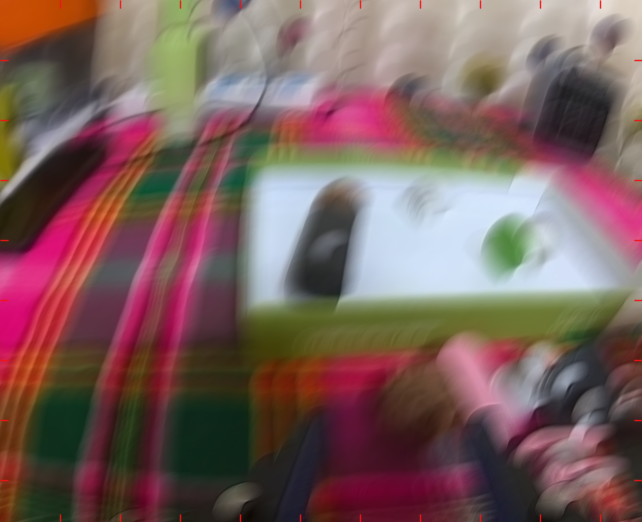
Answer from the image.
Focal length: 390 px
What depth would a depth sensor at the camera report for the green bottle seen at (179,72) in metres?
0.305
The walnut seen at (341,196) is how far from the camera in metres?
0.235
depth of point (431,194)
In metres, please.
0.246
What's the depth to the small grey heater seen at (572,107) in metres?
0.387
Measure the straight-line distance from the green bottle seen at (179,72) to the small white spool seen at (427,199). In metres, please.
0.241
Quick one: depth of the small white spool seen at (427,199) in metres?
0.250
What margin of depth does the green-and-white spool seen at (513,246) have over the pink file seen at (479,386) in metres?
0.075
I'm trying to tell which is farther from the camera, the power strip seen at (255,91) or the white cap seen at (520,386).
power strip
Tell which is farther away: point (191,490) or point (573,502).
point (191,490)
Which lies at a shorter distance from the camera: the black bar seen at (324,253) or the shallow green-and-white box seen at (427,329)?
shallow green-and-white box
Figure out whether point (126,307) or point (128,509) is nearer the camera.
point (128,509)
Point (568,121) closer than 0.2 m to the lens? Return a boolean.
false
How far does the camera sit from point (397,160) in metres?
0.265
